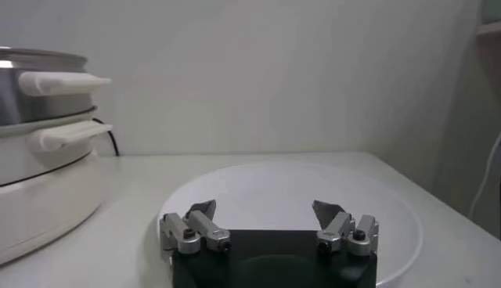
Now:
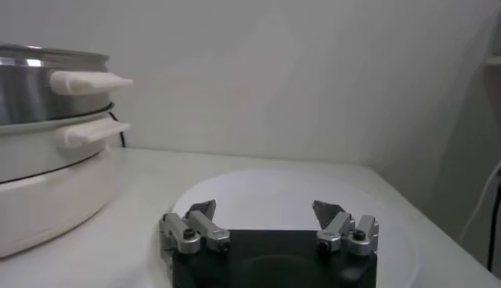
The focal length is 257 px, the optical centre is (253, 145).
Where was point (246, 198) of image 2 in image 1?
[242, 192]
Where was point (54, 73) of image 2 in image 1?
[23, 73]
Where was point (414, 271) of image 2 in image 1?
[419, 247]
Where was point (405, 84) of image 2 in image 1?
[396, 63]
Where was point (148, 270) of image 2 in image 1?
[138, 271]
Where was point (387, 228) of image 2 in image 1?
[389, 208]
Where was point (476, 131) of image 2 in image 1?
[474, 105]
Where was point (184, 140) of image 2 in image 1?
[177, 142]
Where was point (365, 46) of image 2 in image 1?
[352, 29]
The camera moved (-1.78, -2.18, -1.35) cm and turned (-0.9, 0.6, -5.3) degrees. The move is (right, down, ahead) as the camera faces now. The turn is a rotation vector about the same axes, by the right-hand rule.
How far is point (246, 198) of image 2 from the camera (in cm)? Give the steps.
In image 1: (242, 192)
Lens distortion: small
With the camera's turn undone = (242, 192) rotated by (0.9, -0.6, 5.3) degrees = (235, 187)
Disparity in x = 235 - 246 = -11 px
Pixels from centre = 235 - 253 = -18 px
Depth = (focal length * move right - pixels from centre * move ahead) / disparity = (257 * (-1.78) - (-18) * (-1.35)) / (-11) = (-457.46 - 24.3) / (-11) = -481.76 / (-11) = 43.8 cm
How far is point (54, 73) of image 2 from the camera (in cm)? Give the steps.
In image 1: (23, 73)
Lens distortion: small
With the camera's turn undone = (23, 73) rotated by (0.9, -0.6, 5.3) degrees = (25, 47)
Disparity in x = 25 - 54 = -29 px
Pixels from centre = 25 - 253 = -228 px
Depth = (focal length * move right - pixels from centre * move ahead) / disparity = (257 * (-1.78) - (-228) * (-1.35)) / (-29) = (-457.46 - 307.8) / (-29) = -765.26 / (-29) = 26.4 cm
